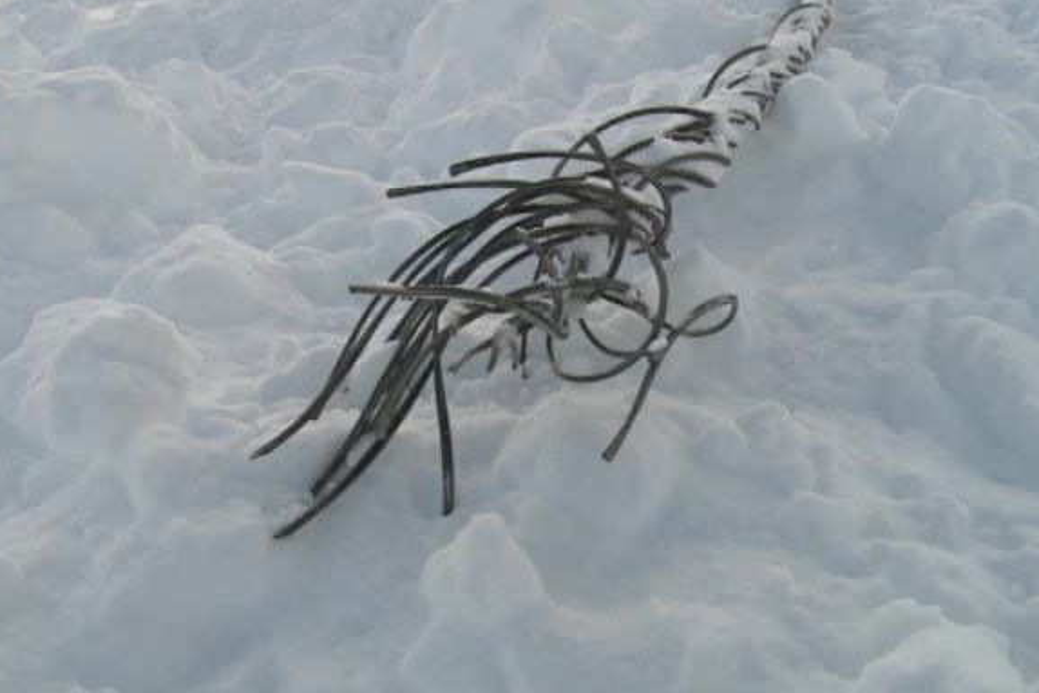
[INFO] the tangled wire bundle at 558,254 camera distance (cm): 313
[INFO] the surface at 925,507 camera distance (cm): 280
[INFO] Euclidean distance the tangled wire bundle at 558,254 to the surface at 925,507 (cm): 89
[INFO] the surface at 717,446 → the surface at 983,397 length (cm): 64
